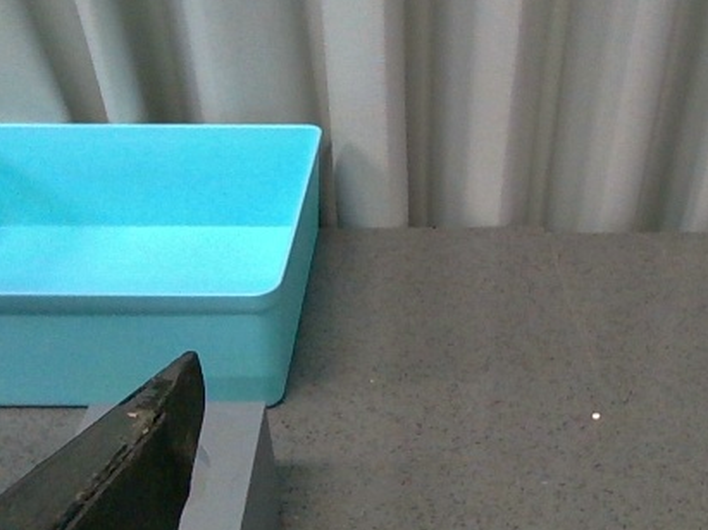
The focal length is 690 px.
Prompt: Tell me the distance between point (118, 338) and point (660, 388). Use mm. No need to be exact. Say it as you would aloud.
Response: three hundred fifty-two millimetres

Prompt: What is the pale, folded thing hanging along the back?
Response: It looks like a light grey curtain.

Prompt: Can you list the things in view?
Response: There is an open turquoise bin, a pale curtain, a speckled grey surface, a grey block-like piece and a dark, worn gripper finger.

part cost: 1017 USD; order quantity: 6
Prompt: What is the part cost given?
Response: 1017 USD

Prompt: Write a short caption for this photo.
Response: Empty turquoise bin in front of a curtain

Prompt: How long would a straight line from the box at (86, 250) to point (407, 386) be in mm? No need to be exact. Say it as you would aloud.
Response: three hundred twenty-two millimetres

